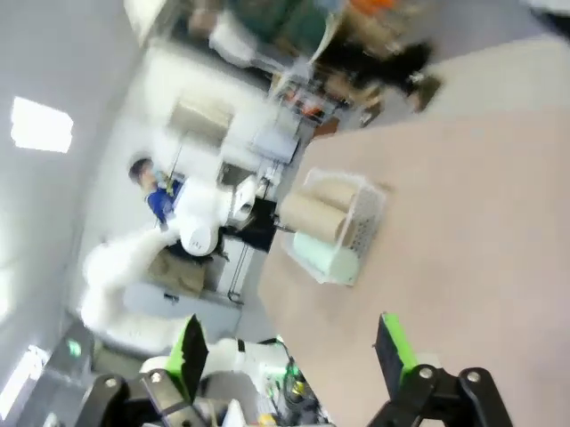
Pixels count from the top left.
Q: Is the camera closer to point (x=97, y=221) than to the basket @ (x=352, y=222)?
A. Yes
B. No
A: B
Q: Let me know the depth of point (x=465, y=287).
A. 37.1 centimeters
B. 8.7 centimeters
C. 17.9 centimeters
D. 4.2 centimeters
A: A
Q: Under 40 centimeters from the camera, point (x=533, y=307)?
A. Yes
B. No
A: A
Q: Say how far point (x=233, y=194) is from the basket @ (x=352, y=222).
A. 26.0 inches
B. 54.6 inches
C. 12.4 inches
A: C
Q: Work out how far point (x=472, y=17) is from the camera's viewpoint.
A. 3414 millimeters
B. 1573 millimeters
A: B
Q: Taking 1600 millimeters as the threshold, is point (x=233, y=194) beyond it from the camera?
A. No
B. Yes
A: A
